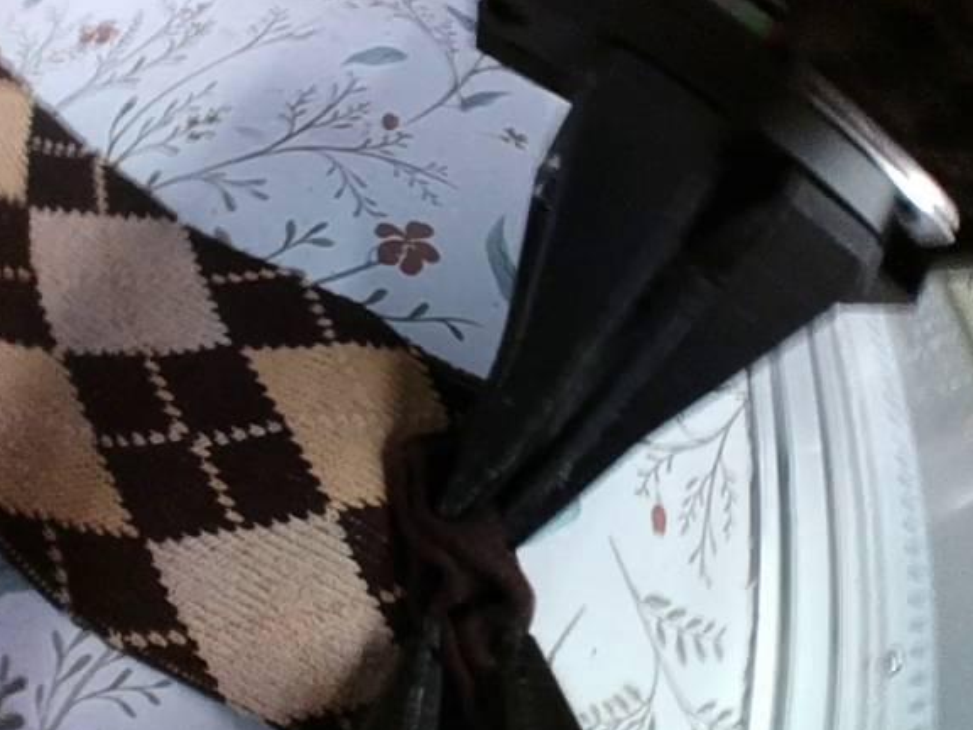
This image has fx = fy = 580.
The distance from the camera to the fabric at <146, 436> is 3.5 in.
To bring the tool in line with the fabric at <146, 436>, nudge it left.
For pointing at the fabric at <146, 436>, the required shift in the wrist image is up.
